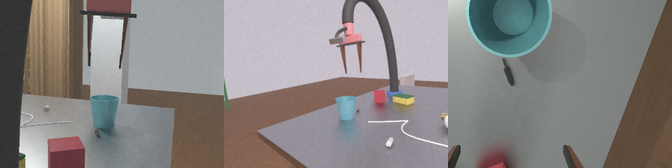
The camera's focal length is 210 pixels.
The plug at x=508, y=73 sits 29.7 centimeters from the camera.
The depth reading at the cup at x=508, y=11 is 27.7 centimeters.
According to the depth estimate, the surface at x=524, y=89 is 31.8 centimeters from the camera.
